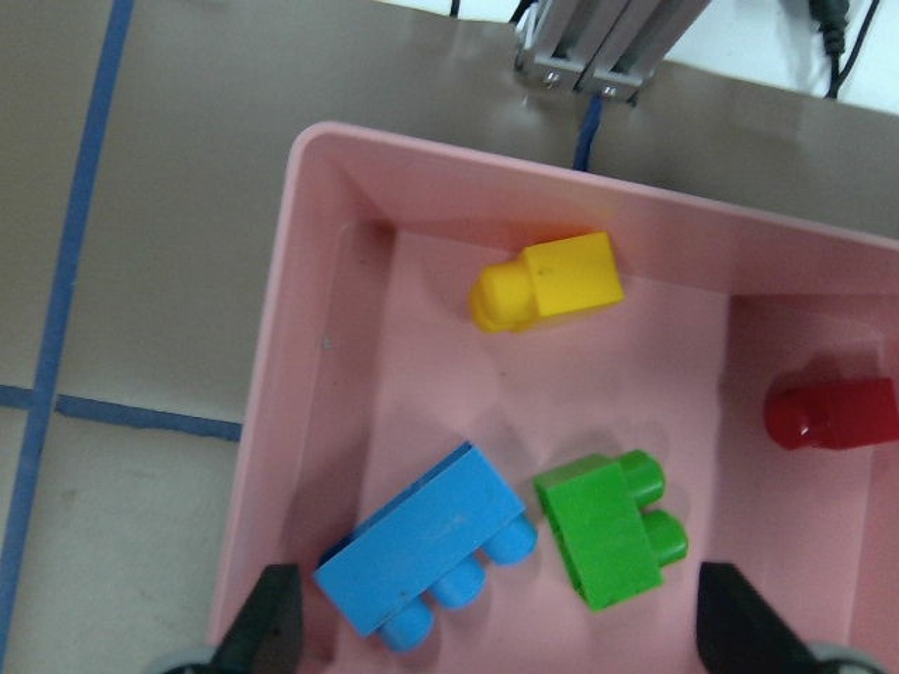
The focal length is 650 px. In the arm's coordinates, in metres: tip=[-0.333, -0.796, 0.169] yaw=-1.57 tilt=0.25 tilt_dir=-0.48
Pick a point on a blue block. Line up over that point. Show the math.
Blue block: at (413, 548)
Going straight down, the gripper lands at: (449, 498)
Offset right in the picture ~ -0.017 m
Offset up in the picture ~ -0.021 m
Picture right, in the arm's axes = (cos(yaw), sin(yaw)) = (cos(-1.57), sin(-1.57)) = (0.001, -1.000)
Picture up, in the arm's axes = (-sin(yaw), cos(yaw)) = (1.000, 0.001)
Move = offset right * picture right + offset up * picture up = -0.017 * (0.001, -1.000) + (-0.021) * (1.000, 0.001) = (-0.021, 0.017) m
Target = tip + move = (-0.333, -0.796) + (-0.021, 0.017) = (-0.354, -0.779) m
Length of the move = sqrt((-0.021)**2 + 0.017**2) = 0.027 m
Lined up already (within 0.02 m)? 0.027 >= 0.02, so no
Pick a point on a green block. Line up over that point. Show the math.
Green block: at (615, 546)
Going straight down, the gripper lands at: (449, 498)
Offset right in the picture ~ 0.076 m
Offset up in the picture ~ -0.024 m
Picture right, in the arm's axes = (cos(yaw), sin(yaw)) = (cos(-1.57), sin(-1.57)) = (0.001, -1.000)
Picture up, in the arm's axes = (-sin(yaw), cos(yaw)) = (1.000, 0.001)
Move = offset right * picture right + offset up * picture up = 0.076 * (0.001, -1.000) + (-0.024) * (1.000, 0.001) = (-0.024, -0.076) m
Target = tip + move = (-0.333, -0.796) + (-0.024, -0.076) = (-0.357, -0.872) m
Length of the move = sqrt((-0.024)**2 + (-0.076)**2) = 0.080 m
Lined up already (within 0.02 m)? 0.080 >= 0.02, so no
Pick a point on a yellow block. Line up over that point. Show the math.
Yellow block: at (569, 274)
Going straight down, the gripper lands at: (449, 498)
Offset right in the picture ~ 0.052 m
Offset up in the picture ~ 0.099 m
Picture right, in the arm's axes = (cos(yaw), sin(yaw)) = (cos(-1.57), sin(-1.57)) = (0.001, -1.000)
Picture up, in the arm's axes = (-sin(yaw), cos(yaw)) = (1.000, 0.001)
Move = offset right * picture right + offset up * picture up = 0.052 * (0.001, -1.000) + 0.099 * (1.000, 0.001) = (0.099, -0.052) m
Target = tip + move = (-0.333, -0.796) + (0.099, -0.052) = (-0.234, -0.848) m
Length of the move = sqrt(0.099**2 + (-0.052)**2) = 0.112 m
Lined up already (within 0.02 m)? 0.112 >= 0.02, so no
